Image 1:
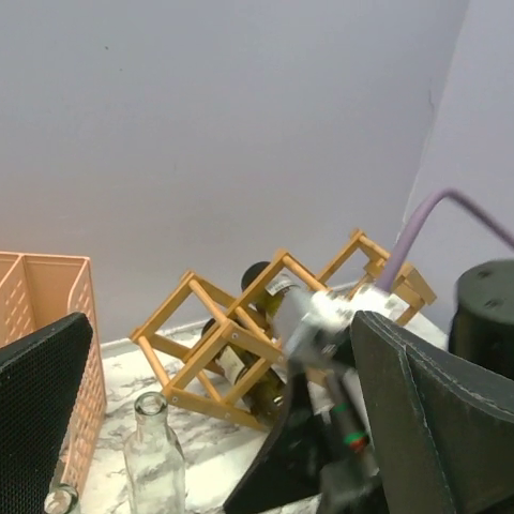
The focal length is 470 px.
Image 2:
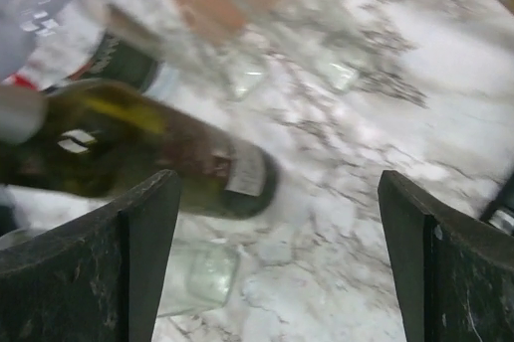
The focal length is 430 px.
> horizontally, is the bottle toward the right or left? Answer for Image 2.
left
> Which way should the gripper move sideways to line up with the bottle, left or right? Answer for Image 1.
left
